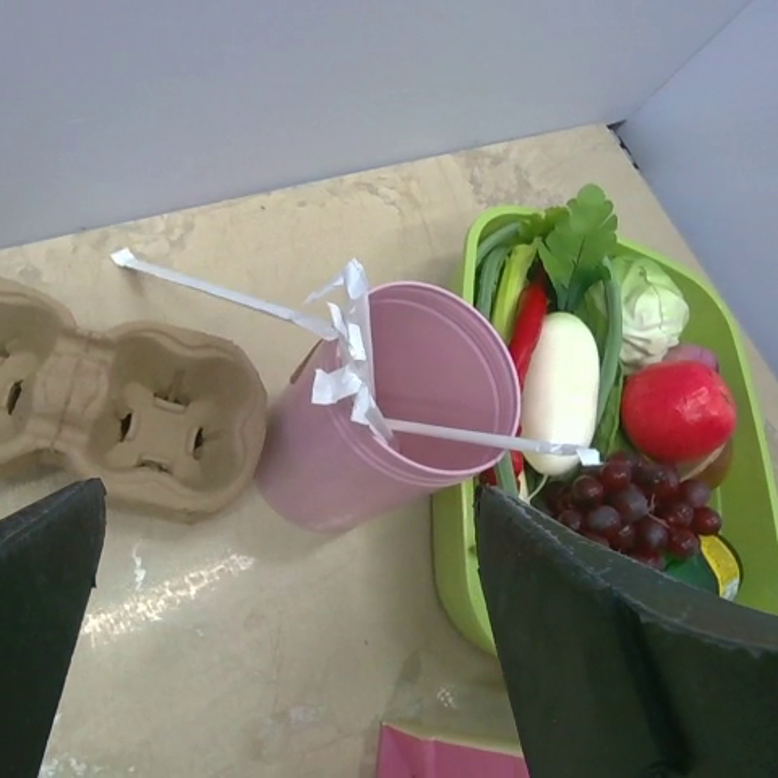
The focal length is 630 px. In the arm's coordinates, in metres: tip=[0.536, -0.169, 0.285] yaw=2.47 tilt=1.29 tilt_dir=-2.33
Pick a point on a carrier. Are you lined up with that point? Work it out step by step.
Carrier: pixel (36, 389)
Spot straight below the gripper: (161, 613)
Offset right in the image ≈ -0.082 m
Offset up in the image ≈ 0.101 m
Image right, in the arm's axes = (cos(yaw), sin(yaw)) = (cos(2.47), sin(2.47)) = (-0.783, 0.622)
Image up, in the arm's axes = (-sin(yaw), cos(yaw)) = (-0.622, -0.783)
Move = offset right × image right + offset up × image up = -0.082 × (-0.783, 0.622) + 0.101 × (-0.622, -0.783) = (0.001, -0.130) m
Goal = tip + move = (0.536, -0.169) + (0.001, -0.130) = (0.537, -0.299) m
Distance to move = √(0.001² + (-0.130)²) = 0.130 m
Lined up (within 0.02 m)? 0.130 ≥ 0.02, so no
